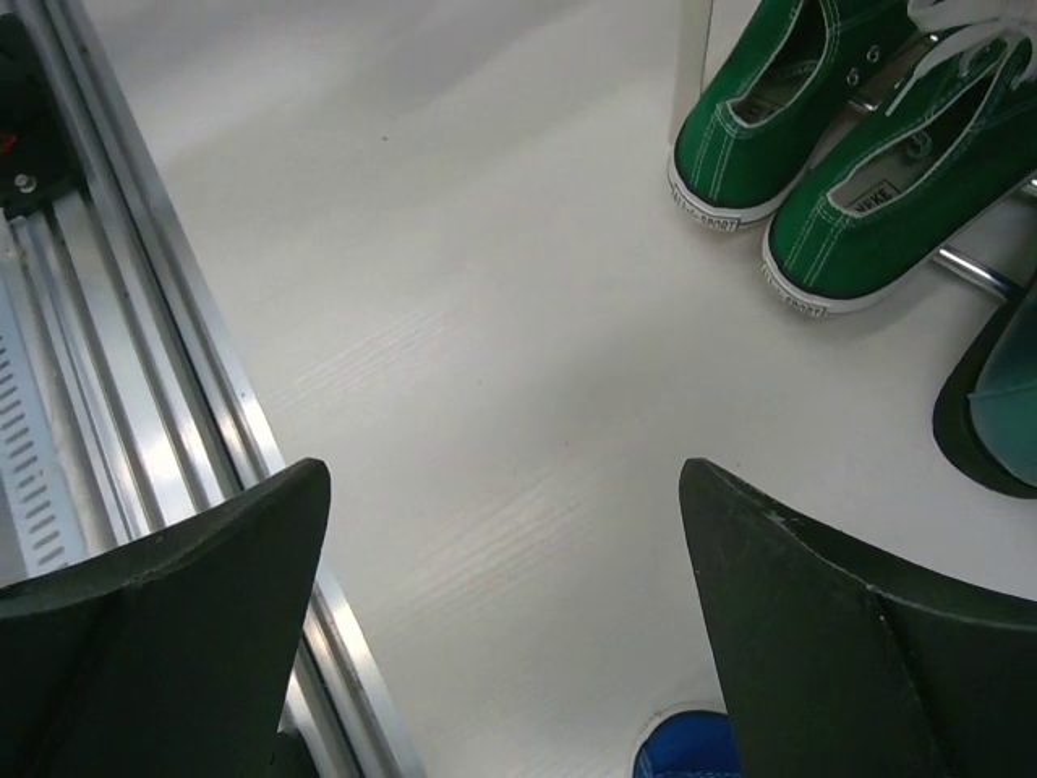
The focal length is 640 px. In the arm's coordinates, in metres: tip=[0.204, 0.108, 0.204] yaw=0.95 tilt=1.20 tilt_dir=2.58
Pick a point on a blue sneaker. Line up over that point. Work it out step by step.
Blue sneaker: pixel (692, 741)
Going straight down, the gripper lands at: (558, 551)
Gap right in the image ≈ 0.057 m
Gap up in the image ≈ -0.081 m
Image right, in the arm's axes = (cos(yaw), sin(yaw)) = (cos(0.95), sin(0.95)) = (0.582, 0.813)
Image up, in the arm's axes = (-sin(yaw), cos(yaw)) = (-0.813, 0.582)
Move = gap right × image right + gap up × image up = 0.057 × (0.582, 0.813) + (-0.081) × (-0.813, 0.582) = (0.099, -0.001) m
New position = tip + move = (0.204, 0.108) + (0.099, -0.001) = (0.303, 0.107) m
Length of the move = √(0.099² + (-0.001)²) = 0.099 m
Lined up to begin with (within 0.02 m)? 0.099 ≥ 0.02, so no
